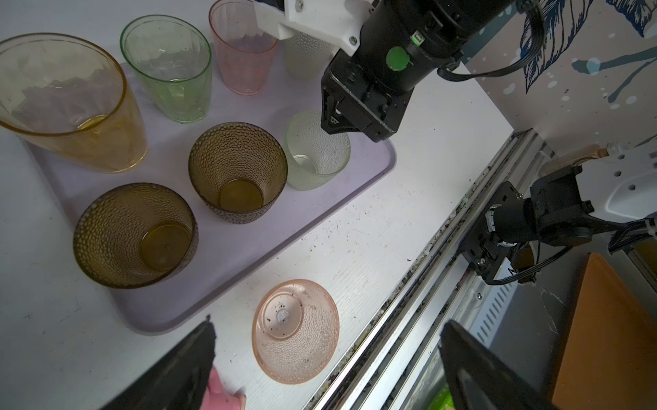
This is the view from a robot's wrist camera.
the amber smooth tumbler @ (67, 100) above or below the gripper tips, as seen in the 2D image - Above
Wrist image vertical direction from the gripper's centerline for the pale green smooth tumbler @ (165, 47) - Up
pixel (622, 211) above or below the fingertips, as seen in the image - Above
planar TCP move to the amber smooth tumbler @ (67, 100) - 235 millimeters to the left and 69 millimeters up
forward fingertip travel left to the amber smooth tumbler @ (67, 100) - 168 millimeters
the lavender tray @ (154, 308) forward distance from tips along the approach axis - 96 millimeters
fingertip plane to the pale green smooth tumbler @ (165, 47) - 229 millimeters
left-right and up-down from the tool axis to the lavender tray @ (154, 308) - 165 millimeters to the left and 100 millimeters down
